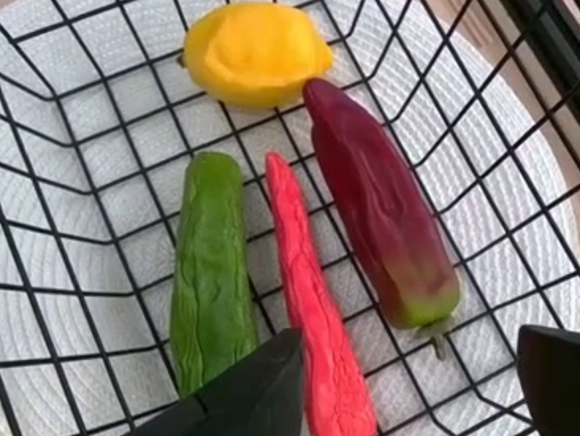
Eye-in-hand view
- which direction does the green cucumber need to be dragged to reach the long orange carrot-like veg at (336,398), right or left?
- right
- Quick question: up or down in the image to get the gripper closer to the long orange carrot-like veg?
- down
